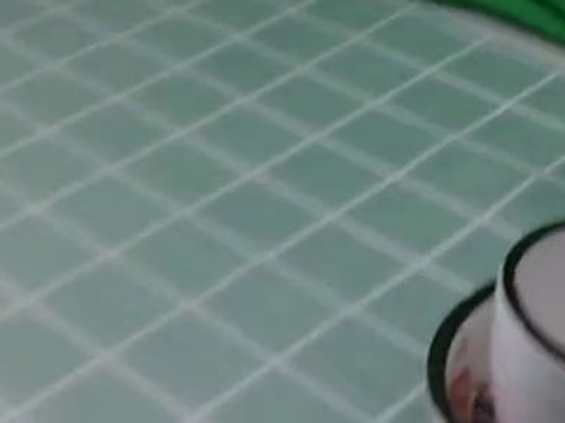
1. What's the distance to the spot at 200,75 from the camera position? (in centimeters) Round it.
The camera is 64cm from the spot at 200,75.
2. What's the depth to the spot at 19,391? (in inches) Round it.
Its depth is about 19in.
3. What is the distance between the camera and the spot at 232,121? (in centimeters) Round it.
The spot at 232,121 sits about 60cm away.
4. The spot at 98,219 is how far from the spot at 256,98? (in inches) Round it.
approx 4in
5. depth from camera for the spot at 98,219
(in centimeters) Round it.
I'd estimate 55cm.
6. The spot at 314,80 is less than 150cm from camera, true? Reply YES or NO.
YES
